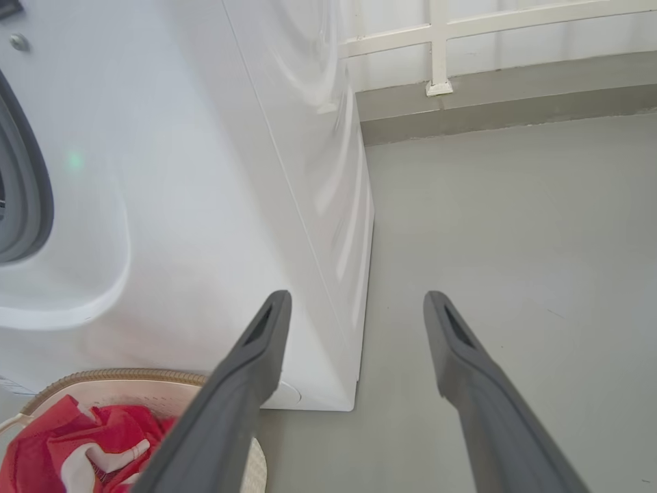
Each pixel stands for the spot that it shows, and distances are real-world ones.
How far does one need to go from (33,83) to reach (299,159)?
0.557ft

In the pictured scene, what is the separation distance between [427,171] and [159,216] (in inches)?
28.36

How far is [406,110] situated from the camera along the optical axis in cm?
94.4

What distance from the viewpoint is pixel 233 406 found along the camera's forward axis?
0.07 meters

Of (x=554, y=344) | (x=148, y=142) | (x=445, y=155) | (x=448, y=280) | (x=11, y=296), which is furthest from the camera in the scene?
(x=445, y=155)

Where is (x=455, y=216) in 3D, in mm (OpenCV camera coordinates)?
(266, -64, 685)

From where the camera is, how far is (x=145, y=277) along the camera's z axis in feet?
0.91

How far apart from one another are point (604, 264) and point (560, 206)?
0.534ft

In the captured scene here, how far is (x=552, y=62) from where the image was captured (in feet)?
3.24

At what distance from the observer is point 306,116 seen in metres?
0.30

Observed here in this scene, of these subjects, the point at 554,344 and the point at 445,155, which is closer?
the point at 554,344

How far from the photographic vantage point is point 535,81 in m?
0.91

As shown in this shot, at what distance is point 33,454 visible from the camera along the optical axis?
29.8 cm

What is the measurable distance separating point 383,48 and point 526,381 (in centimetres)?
90.8

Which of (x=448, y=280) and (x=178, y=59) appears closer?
(x=178, y=59)

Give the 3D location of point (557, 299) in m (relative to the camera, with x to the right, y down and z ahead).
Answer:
(0.351, 0.081, 0.492)

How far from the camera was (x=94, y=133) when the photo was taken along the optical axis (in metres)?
0.20

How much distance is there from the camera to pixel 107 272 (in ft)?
1.00

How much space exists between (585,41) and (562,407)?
1.12 metres

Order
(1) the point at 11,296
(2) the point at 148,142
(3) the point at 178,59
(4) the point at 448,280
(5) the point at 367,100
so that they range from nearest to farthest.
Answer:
(3) the point at 178,59 < (2) the point at 148,142 < (1) the point at 11,296 < (4) the point at 448,280 < (5) the point at 367,100

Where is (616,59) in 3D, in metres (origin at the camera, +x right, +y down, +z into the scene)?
(0.846, -0.552, 0.905)

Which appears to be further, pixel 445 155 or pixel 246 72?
pixel 445 155

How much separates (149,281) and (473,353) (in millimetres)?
274
